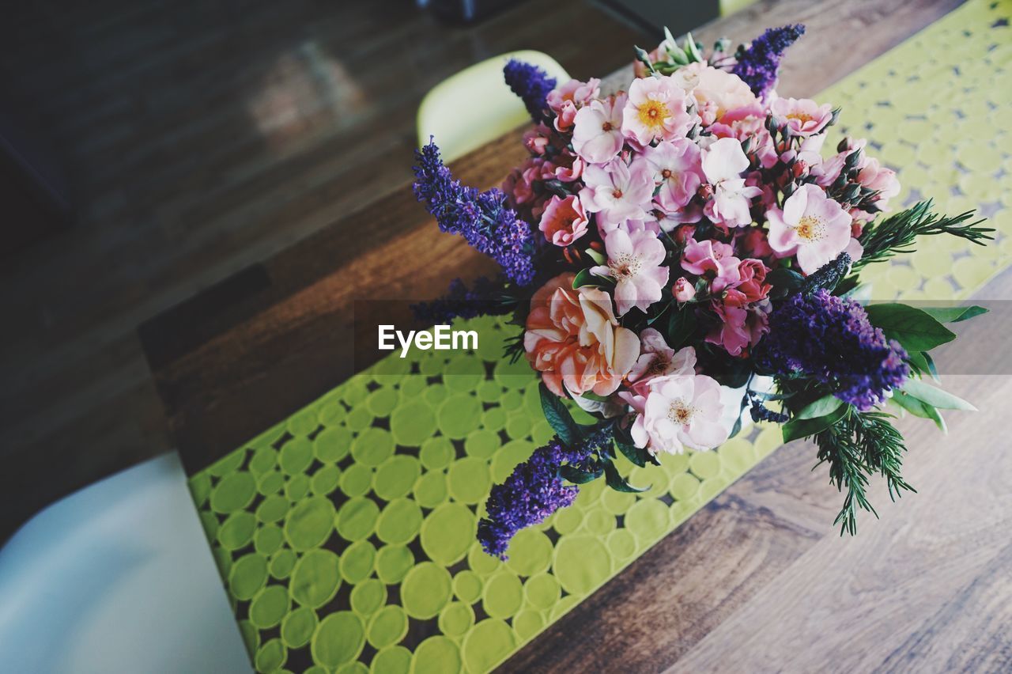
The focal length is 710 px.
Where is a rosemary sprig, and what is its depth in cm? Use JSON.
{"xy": [914, 228], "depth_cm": 47.7}
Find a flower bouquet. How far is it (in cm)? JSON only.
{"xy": [694, 276], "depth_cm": 48.6}
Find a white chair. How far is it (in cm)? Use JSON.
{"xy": [477, 104], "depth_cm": 98.9}
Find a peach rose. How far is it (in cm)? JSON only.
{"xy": [578, 339], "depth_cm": 47.3}
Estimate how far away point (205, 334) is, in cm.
81.0
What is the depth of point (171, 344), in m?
0.805
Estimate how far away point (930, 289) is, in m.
0.723
